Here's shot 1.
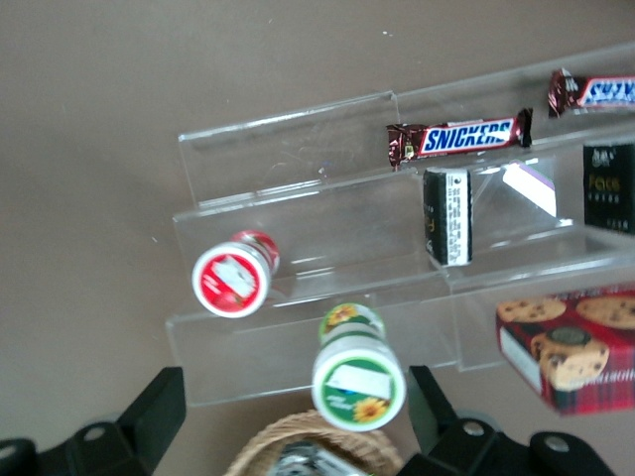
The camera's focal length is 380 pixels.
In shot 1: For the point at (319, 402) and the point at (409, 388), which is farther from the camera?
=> point at (319, 402)
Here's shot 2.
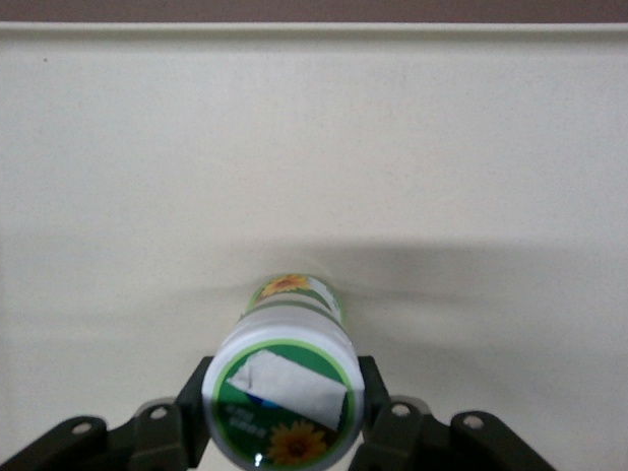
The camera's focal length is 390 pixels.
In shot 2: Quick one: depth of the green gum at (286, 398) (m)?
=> 0.125
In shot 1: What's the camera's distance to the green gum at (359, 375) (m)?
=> 0.221
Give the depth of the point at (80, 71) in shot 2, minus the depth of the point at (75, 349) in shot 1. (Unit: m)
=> -0.282
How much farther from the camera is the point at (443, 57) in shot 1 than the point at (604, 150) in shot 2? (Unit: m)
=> 0.211
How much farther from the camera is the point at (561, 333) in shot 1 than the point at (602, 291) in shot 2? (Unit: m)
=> 0.036
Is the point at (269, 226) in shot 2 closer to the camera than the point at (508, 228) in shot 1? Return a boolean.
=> True
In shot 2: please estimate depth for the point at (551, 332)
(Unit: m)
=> 0.209
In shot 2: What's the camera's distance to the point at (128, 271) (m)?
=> 0.212
